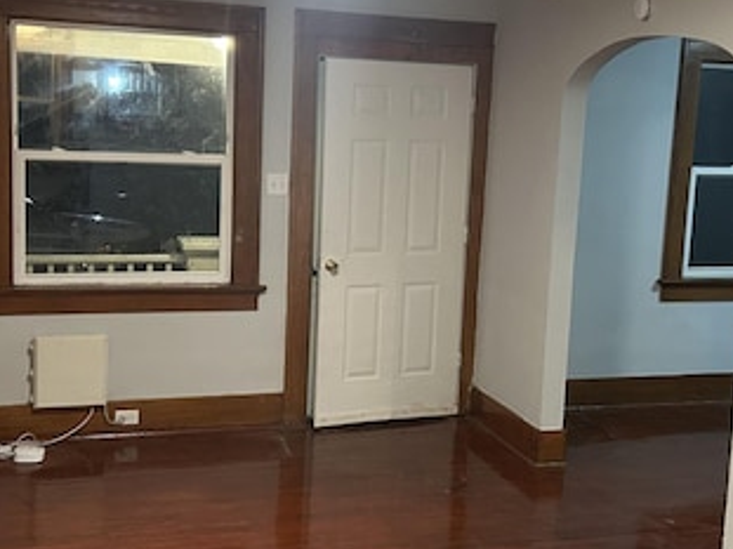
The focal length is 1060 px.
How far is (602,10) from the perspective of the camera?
14.5 feet

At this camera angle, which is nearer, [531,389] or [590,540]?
[590,540]

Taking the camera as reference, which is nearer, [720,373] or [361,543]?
[361,543]

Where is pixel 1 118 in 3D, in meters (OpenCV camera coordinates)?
(-1.65, -0.70, 4.83)

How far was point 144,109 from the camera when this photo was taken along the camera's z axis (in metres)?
5.04

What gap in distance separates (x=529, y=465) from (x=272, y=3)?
253 cm

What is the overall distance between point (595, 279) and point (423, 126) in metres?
1.33

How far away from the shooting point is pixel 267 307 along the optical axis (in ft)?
17.5

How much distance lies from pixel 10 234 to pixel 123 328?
681 millimetres

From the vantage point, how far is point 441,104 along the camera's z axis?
536 cm

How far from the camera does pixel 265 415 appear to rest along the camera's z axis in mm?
5441

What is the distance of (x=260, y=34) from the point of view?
5.06 metres

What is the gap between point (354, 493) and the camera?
4609mm

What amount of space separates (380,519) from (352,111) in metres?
2.00

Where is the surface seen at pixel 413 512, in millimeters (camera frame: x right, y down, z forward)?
(199, 991, 4424)

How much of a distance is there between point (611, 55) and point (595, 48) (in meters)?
0.10

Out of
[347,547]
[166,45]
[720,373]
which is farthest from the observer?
[720,373]

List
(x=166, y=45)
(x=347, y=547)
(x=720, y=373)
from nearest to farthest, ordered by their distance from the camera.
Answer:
(x=347, y=547), (x=166, y=45), (x=720, y=373)

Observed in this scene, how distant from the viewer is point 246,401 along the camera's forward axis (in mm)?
5404

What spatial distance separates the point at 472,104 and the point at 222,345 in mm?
1765

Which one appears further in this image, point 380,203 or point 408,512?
point 380,203

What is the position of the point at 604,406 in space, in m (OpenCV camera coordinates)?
(1.35, 0.75, 5.96)

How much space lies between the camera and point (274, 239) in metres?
5.29
